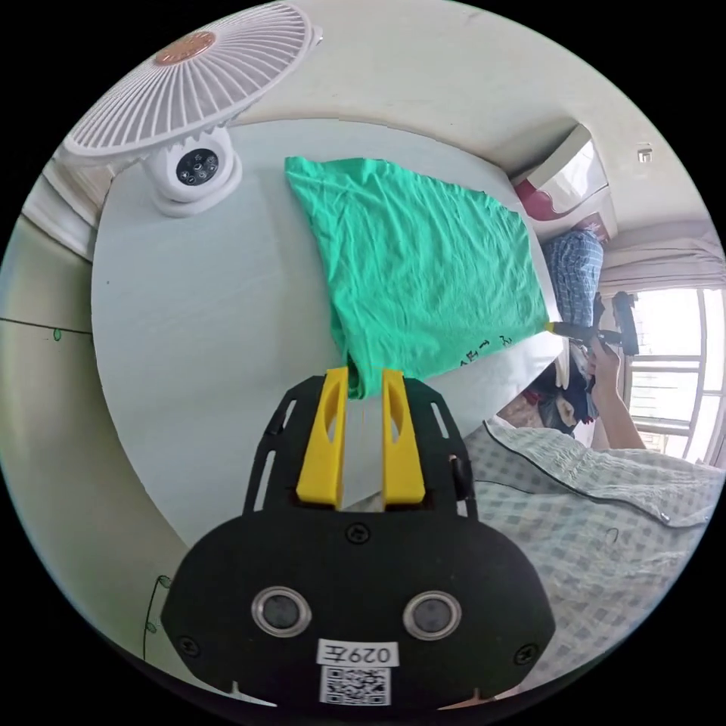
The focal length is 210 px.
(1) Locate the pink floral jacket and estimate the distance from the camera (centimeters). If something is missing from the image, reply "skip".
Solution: skip
(2) distance from camera to the green short sleeve at (423, 272)? If something is missing from the image, reply "skip".
Solution: 29.7 centimetres
(3) Where in the image do you see the pale worktop, and how far from the camera (in centimeters)? If something is missing from the image, reply "skip".
Solution: (204, 333), 19.9 centimetres
(4) Please tell me the depth of the point at (308, 472) as seen from the camera.
Solution: 6.7 centimetres
